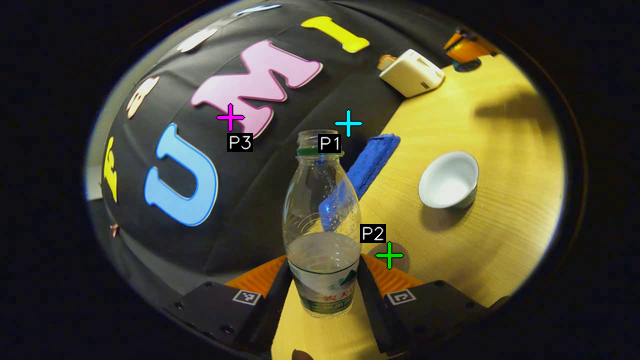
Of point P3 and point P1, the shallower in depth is point P3.
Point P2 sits 20.9 centimetres from the camera.
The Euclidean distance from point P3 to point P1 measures 37.1 centimetres.
